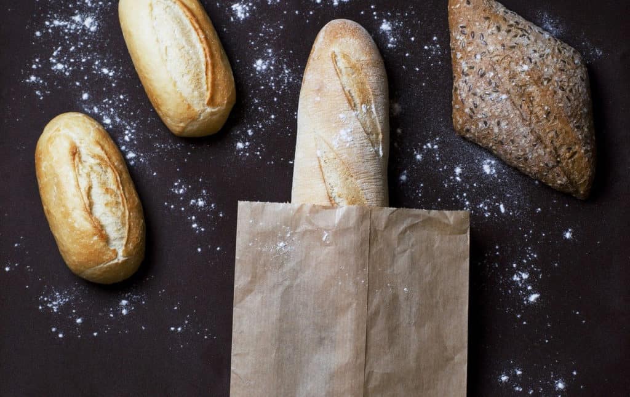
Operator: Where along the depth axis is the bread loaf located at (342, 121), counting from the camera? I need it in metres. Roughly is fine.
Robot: 0.63 m
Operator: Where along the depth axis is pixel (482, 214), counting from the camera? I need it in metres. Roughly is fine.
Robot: 0.68 m
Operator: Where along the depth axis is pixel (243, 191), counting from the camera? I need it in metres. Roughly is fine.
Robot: 0.68 m
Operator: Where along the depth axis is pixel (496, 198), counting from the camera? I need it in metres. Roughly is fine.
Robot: 0.68 m
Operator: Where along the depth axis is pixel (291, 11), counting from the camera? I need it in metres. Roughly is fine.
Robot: 0.69 m
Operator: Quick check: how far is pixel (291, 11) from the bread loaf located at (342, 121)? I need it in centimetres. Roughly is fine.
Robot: 12 cm
